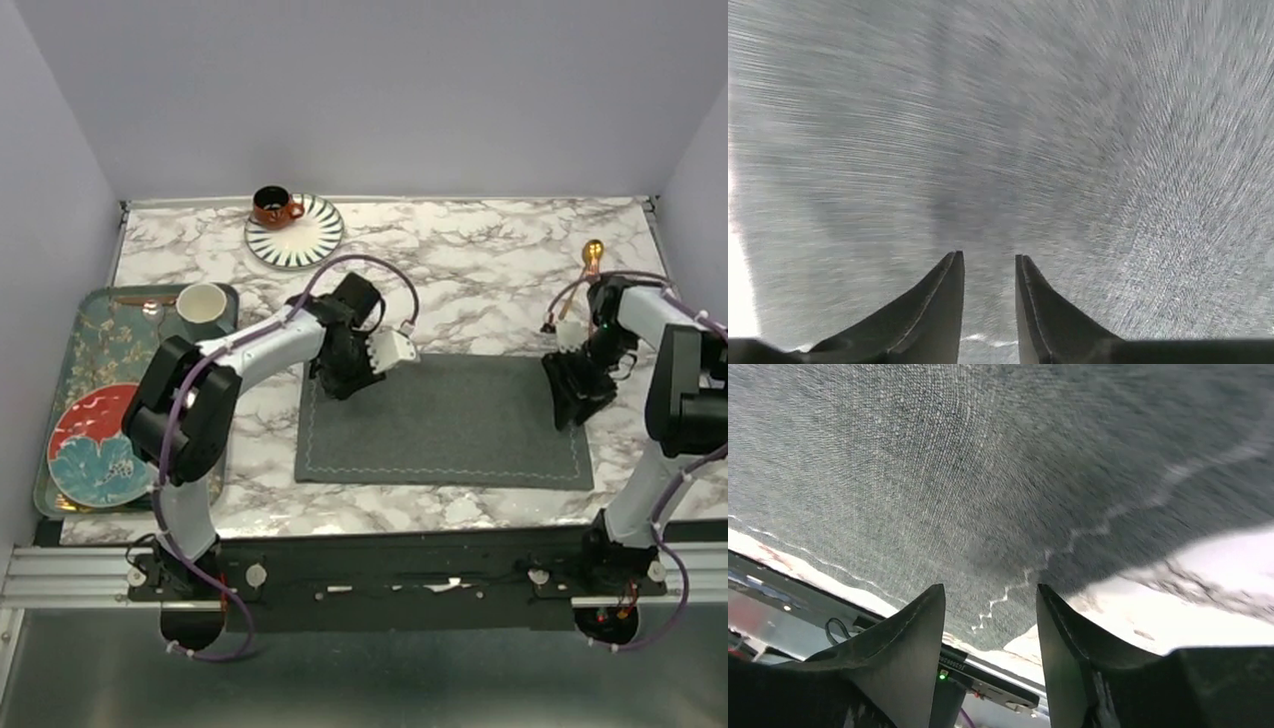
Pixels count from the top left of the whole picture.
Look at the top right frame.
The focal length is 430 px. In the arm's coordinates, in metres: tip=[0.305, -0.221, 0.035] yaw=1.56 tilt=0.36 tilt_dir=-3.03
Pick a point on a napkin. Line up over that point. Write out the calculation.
Napkin: at (1034, 106)
Where the gripper would land: (989, 237)
Error right in the picture ≈ 0.015 m
Error up in the picture ≈ 0.051 m
Picture right, in the arm's axes = (cos(yaw), sin(yaw)) = (cos(1.56), sin(1.56)) = (0.011, 1.000)
Picture up, in the arm's axes = (-sin(yaw), cos(yaw)) = (-1.000, 0.011)
Move = error right × picture right + error up × picture up = 0.015 × (0.011, 1.000) + 0.051 × (-1.000, 0.011) = (-0.051, 0.016) m
New position = tip + move = (0.305, -0.221) + (-0.051, 0.016) = (0.254, -0.205) m
Length of the move = √((-0.051)² + 0.016²) = 0.053 m
Lined up before the move (within 0.02 m)? 0.053 ≥ 0.02, so no
